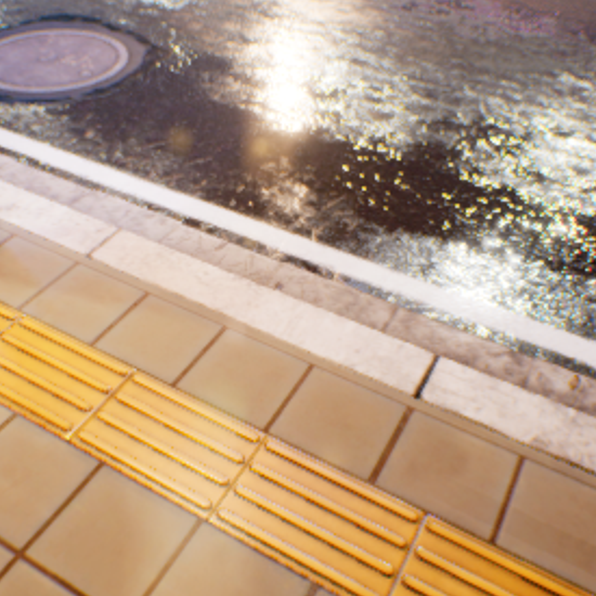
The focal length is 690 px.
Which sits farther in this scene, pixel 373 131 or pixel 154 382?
pixel 373 131

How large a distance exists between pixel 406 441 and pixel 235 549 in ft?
2.04

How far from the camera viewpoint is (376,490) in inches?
78.8

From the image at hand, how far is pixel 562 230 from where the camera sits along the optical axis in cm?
341

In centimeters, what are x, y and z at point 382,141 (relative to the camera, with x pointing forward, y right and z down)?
(397, 47, -90)

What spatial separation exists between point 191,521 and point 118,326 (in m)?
0.82

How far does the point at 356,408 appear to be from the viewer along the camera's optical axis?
222 cm

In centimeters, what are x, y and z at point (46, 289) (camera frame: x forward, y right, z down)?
(254, -95, -4)

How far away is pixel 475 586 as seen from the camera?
1.81 meters

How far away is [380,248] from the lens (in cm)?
322

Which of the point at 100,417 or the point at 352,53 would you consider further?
the point at 352,53

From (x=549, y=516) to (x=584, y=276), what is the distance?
1.47m

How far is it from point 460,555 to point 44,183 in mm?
2636

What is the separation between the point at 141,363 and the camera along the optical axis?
2.30m

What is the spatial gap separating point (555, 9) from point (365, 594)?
5467mm

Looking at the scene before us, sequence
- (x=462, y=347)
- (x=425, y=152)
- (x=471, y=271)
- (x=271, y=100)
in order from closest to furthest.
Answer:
1. (x=462, y=347)
2. (x=471, y=271)
3. (x=425, y=152)
4. (x=271, y=100)

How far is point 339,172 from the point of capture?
3.70 meters

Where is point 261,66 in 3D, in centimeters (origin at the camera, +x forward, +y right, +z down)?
(468, -26, -159)

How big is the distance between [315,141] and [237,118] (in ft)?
1.72

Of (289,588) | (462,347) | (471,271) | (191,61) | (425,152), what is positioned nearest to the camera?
(289,588)

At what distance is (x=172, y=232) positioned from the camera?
318 cm

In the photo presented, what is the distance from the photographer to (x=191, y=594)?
1.74 meters

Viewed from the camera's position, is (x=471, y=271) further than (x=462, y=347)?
Yes
